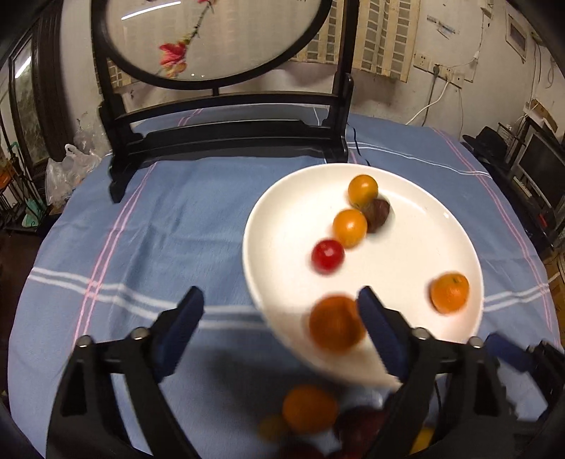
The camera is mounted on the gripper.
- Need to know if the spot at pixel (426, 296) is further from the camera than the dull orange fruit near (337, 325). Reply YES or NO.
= YES
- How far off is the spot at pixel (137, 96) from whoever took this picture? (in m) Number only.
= 0.751
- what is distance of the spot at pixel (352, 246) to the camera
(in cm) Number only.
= 20.3
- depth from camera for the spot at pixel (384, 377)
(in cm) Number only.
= 11.1
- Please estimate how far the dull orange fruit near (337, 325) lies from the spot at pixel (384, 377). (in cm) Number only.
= 5.6
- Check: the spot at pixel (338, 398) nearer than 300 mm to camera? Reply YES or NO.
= YES
